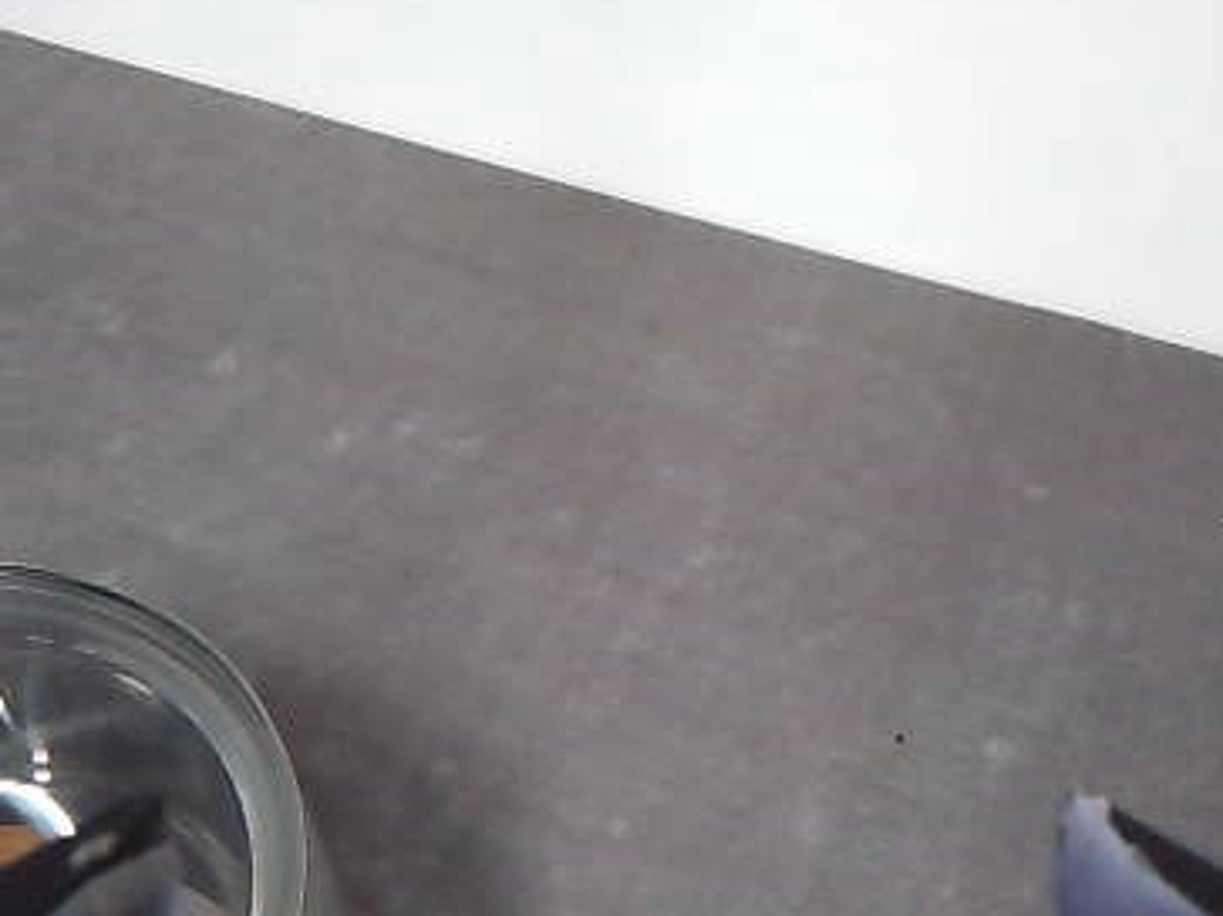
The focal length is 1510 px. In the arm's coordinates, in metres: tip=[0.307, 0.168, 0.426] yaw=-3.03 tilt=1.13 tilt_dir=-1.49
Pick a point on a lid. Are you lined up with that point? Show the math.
Lid: pixel (65, 702)
Spot straight below the gripper: below the picture
Error right in the picture ≈ -0.157 m
Error up in the picture ≈ 0.226 m
Picture right, in the arm's axes = (cos(yaw), sin(yaw)) = (cos(-3.03), sin(-3.03)) = (-0.994, -0.111)
Picture up, in the arm's axes = (-sin(yaw), cos(yaw)) = (0.111, -0.994)
Move = error right · picture right + error up · picture up = -0.157 · (-0.994, -0.111) + 0.226 · (0.111, -0.994) = (0.181, -0.207) m
Target = tip + move = (0.307, 0.168) + (0.181, -0.207) = (0.488, -0.039) m
Distance to move = √(0.181² + (-0.207)²) = 0.275 m
Lined up (within 0.02 m)? 0.275 ≥ 0.02, so no
